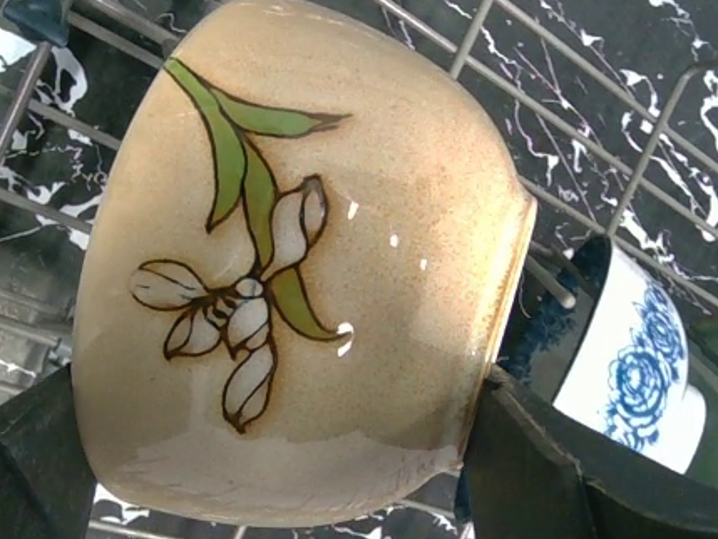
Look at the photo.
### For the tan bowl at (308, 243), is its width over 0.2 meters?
No

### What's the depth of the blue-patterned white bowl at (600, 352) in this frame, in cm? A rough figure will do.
22

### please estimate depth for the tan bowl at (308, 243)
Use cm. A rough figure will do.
11

